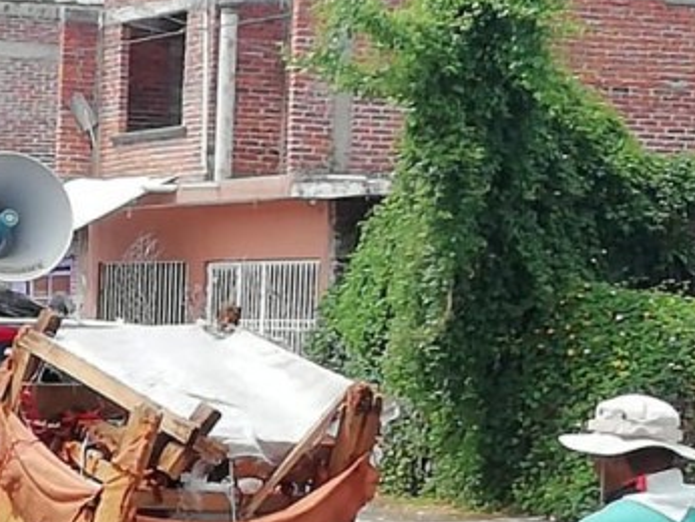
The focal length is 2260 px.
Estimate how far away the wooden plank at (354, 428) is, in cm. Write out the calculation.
Opposite edges: (355, 381), (342, 472)
True size ≈ 25.2 cm
Size in pixels = √((355 - 342)² + (472 - 381)²) = 92 px
Depth = focal length · true size / size in pixels = 2260 · 25.2 / 92 = 619.0 cm
